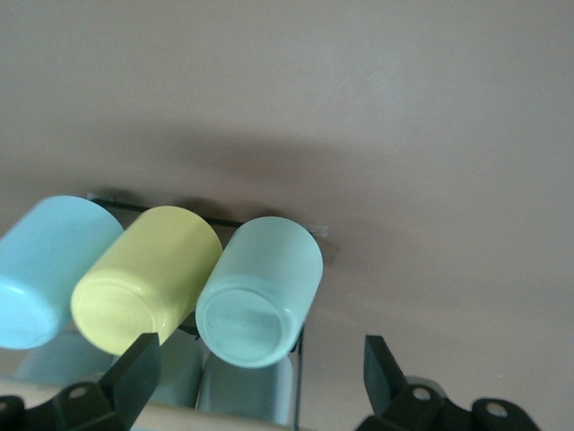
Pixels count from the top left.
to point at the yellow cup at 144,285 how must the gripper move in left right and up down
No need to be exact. 0.07m left, 0.02m up
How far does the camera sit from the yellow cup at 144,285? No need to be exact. 0.19m
